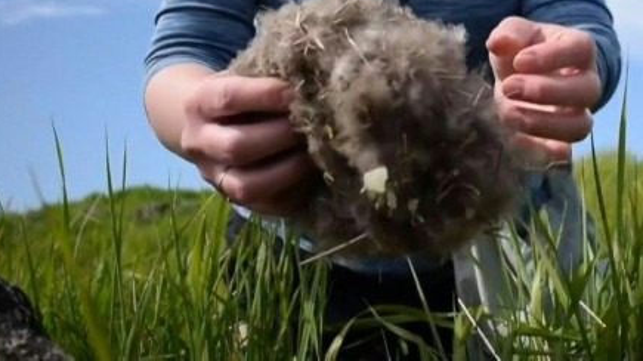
(1) the clump of eiderdown at pixel 385,125 how wide
Solution: around 17.0 cm
(2) From this vantage point, how far off is the clump of eiderdown at pixel 385,125?
Solution: around 101.4 cm
